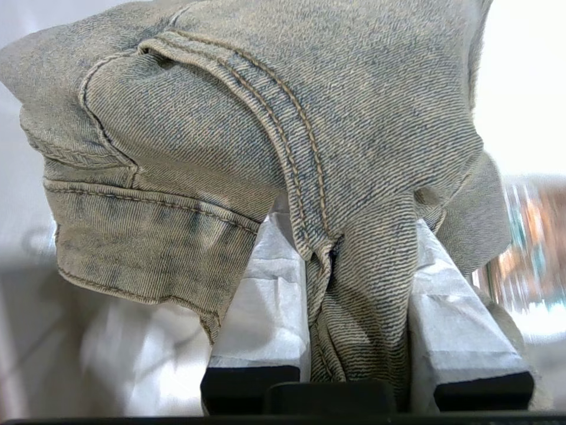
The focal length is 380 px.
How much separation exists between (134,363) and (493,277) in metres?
0.518

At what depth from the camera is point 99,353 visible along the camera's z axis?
0.502m

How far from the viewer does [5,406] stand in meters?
0.418

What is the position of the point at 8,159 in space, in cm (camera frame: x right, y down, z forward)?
(-24.8, -4.8, 35.8)

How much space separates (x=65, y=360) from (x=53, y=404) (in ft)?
0.168

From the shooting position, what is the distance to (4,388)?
1.367ft

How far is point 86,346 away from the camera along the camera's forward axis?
508mm

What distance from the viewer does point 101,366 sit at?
500mm

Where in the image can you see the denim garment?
(255, 118)

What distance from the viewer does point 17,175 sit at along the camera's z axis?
1.180ft

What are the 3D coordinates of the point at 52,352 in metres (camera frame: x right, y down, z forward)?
(-0.285, 0.174, 0.483)

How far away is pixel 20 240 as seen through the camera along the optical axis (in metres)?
0.363

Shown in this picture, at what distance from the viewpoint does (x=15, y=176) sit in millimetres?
359
